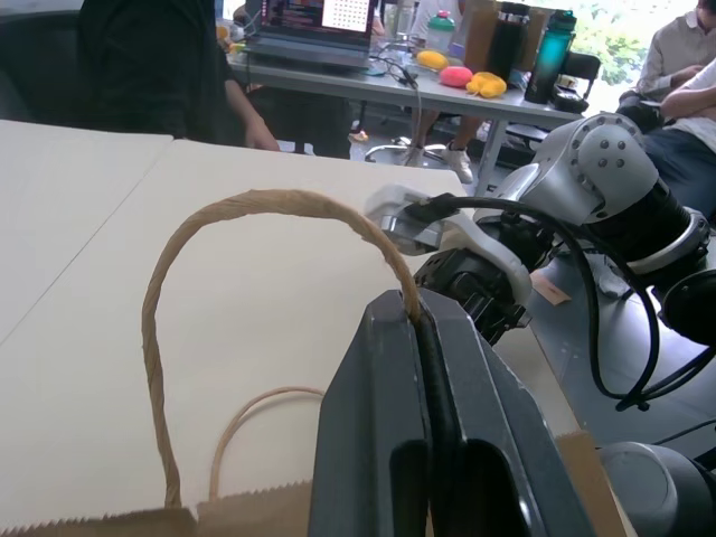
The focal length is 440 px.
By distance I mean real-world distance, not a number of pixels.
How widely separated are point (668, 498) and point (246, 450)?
0.338m

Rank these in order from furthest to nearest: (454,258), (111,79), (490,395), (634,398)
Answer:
(111,79)
(634,398)
(454,258)
(490,395)

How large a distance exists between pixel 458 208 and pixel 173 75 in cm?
84.2

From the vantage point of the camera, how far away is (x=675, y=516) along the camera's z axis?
34.5 cm

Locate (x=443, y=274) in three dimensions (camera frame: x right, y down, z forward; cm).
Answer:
(4.9, 0.2, 25.4)

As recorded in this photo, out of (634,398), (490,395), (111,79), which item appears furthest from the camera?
(111,79)

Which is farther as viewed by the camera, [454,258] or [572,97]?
[572,97]

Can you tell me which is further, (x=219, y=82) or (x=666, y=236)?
(x=219, y=82)

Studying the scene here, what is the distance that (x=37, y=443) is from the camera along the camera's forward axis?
0.825ft

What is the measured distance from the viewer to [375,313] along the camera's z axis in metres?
0.079

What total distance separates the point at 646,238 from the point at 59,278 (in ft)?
1.507

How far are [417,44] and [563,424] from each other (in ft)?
4.090

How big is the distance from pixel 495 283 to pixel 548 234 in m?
0.057

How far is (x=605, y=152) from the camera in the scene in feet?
0.898

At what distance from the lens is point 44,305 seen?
1.129ft

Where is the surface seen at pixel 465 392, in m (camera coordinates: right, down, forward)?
(0.015, 0.017, 0.063)

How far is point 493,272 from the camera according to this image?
0.251 m

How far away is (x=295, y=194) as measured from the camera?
0.261ft

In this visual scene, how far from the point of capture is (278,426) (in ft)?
0.923

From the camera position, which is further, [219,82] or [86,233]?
[219,82]

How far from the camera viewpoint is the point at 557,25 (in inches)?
39.27

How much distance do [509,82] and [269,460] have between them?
1091mm

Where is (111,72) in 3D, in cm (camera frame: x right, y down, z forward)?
(-49.6, -40.2, 88.0)
